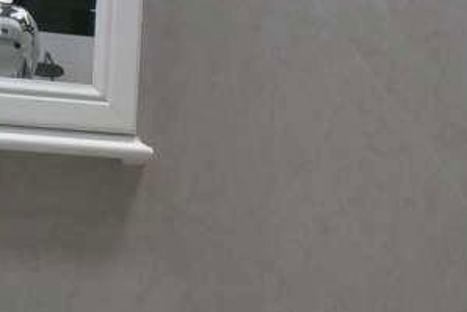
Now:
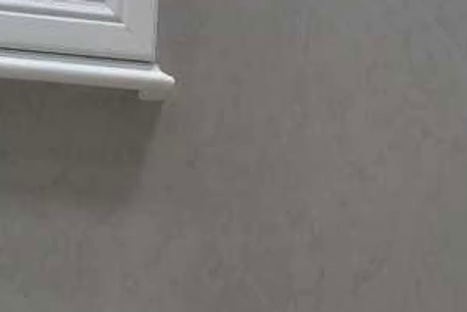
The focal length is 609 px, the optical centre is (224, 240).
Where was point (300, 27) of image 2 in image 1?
[265, 99]
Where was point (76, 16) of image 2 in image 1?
[66, 97]
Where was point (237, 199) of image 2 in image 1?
[211, 252]
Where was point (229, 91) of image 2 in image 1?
[203, 156]
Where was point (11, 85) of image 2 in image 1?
[8, 153]
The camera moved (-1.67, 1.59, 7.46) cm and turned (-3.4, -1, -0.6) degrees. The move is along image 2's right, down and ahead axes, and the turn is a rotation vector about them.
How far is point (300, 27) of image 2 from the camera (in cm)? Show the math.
Match in image 1: (265, 99)
Lens distortion: small
With the camera's turn undone = (265, 99) rotated by (3.4, 1, 0.6) degrees = (278, 61)
Parallax in y = 61 - 27 = 34 px
Pixels from centre = 61 - 240 = -179 px
Depth = (focal length * move down - pixels from centre * move ahead) / parallax = (609 * 1.59 - (-179) * 7.46) / 34 = (968.31 - (-1335.34)) / 34 = 2303.65 / 34 = 67.8 cm
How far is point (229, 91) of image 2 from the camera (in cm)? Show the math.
Match in image 1: (203, 156)
Lens distortion: small
With the camera's turn undone = (203, 156) rotated by (3.4, 1, 0.6) degrees = (215, 119)
Parallax in y = 119 - 91 = 28 px
Pixels from centre = 119 - 240 = -121 px
Depth = (focal length * move down - pixels from centre * move ahead) / parallax = (609 * 1.59 - (-121) * 7.46) / 28 = (968.31 - (-902.66)) / 28 = 1870.97 / 28 = 66.8 cm
